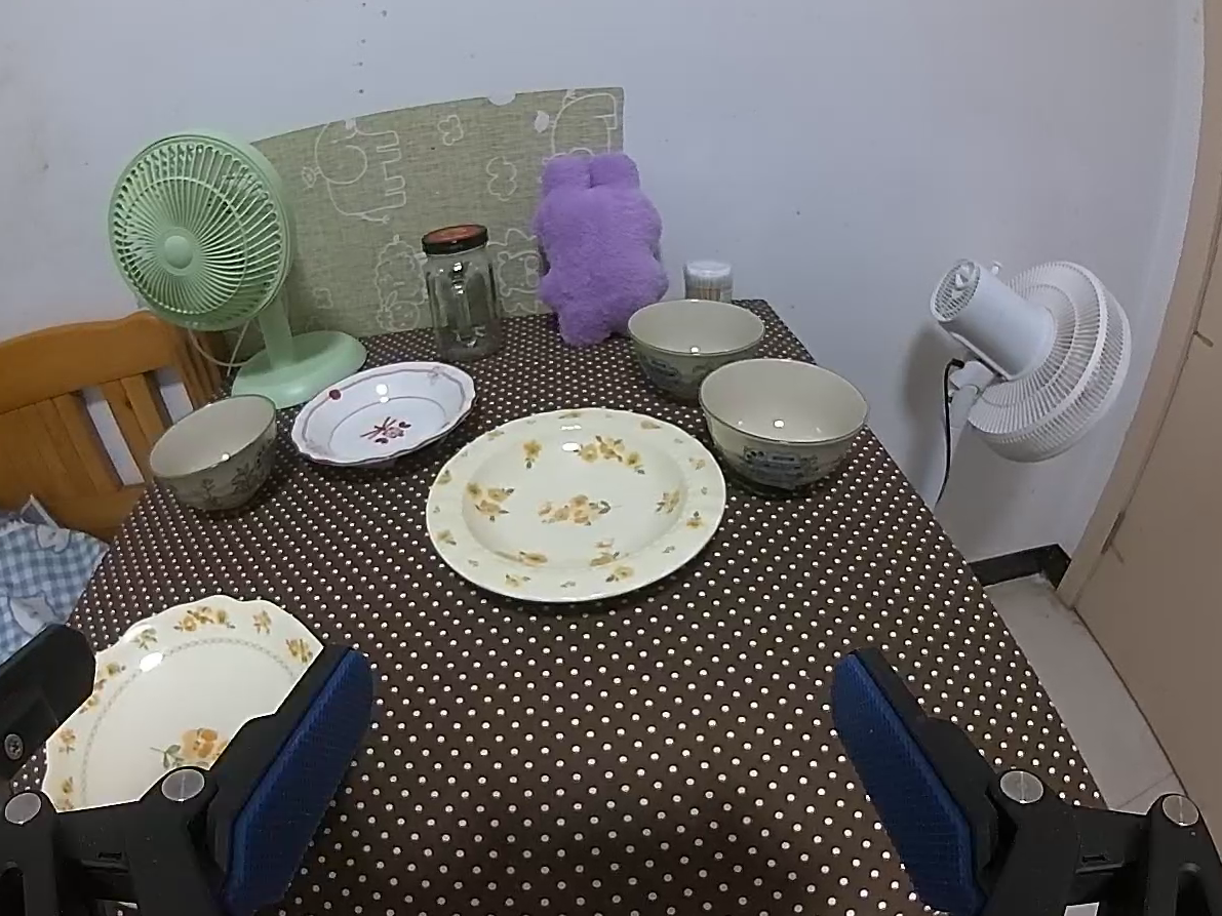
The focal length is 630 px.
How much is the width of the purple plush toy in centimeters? Approximately 12.7 centimetres
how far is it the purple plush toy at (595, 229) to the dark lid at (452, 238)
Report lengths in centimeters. Approximately 15.3 centimetres
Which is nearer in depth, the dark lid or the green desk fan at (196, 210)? The green desk fan
